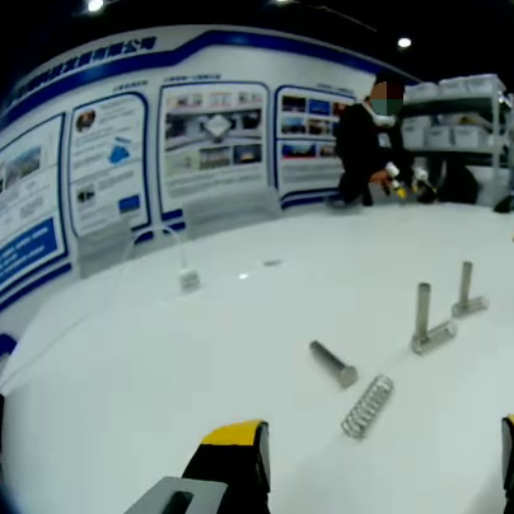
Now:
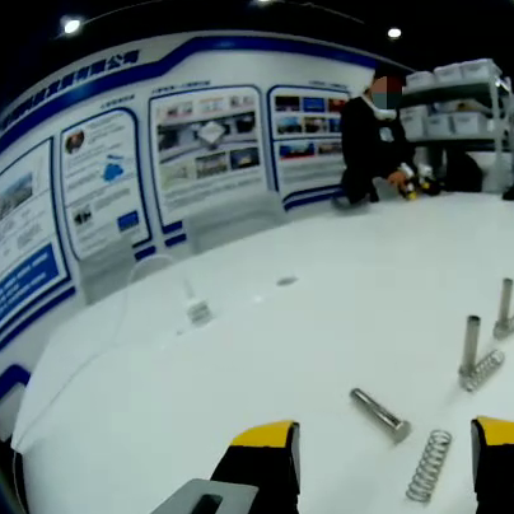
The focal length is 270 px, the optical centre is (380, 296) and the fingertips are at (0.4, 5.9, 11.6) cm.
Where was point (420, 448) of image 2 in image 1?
[362, 391]
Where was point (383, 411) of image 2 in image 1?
[334, 357]
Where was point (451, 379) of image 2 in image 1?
[403, 343]
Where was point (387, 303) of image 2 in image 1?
[358, 283]
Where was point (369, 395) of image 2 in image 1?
[326, 349]
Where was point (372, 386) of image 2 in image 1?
[330, 342]
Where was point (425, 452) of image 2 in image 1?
[366, 394]
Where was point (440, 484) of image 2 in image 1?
[376, 423]
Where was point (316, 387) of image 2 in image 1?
[282, 341]
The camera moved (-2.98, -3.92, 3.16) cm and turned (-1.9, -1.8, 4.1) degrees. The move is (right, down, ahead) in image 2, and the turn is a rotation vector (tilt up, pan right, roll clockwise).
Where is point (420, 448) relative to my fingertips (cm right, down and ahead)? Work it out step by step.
In image 1: (362, 391)
Lens distortion: too large to triangulate
Estimated depth ≈ 16.7 cm
Right of the camera ≈ 2.8 cm
Down from the camera ≈ 10.7 cm
From the fingertips = (right, down, depth) − fingertips = (2.8, 10.7, 16.7) − (0.4, 5.9, 11.6) = (2.4, 4.8, 5.1) cm
Is that point where the fingertips would close? no
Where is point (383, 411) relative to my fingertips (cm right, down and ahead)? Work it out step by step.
In image 1: (334, 357)
Lens distortion: too large to triangulate
Estimated depth ≈ 18.7 cm
Right of the camera ≈ 0.3 cm
Down from the camera ≈ 8.5 cm
From the fingertips = (right, down, depth) − fingertips = (0.3, 8.5, 18.7) − (0.4, 5.9, 11.6) = (-0.1, 2.6, 7.1) cm
Is that point where the fingertips would close? no
